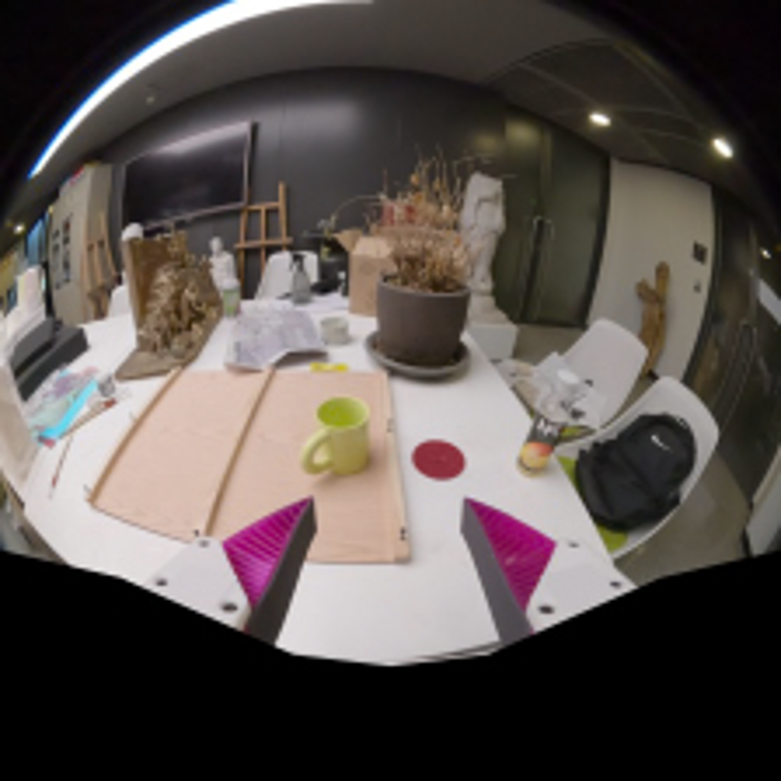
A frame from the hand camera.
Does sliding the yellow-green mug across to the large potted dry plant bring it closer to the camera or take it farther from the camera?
farther
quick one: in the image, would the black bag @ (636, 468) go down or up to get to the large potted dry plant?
up
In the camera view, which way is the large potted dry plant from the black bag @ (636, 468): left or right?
left
